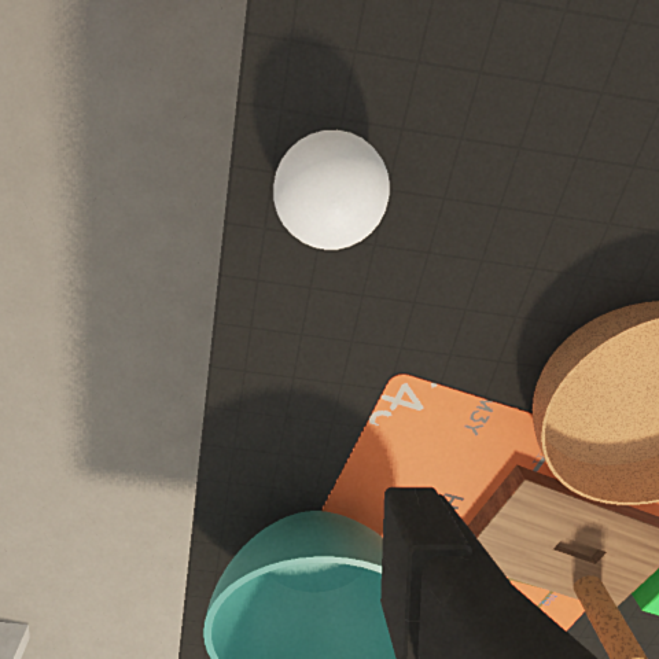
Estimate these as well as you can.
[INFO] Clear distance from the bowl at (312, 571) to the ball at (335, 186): 0.173 metres
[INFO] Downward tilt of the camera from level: 62°
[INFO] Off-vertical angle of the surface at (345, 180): 66°
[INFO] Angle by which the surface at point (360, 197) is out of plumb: 65°
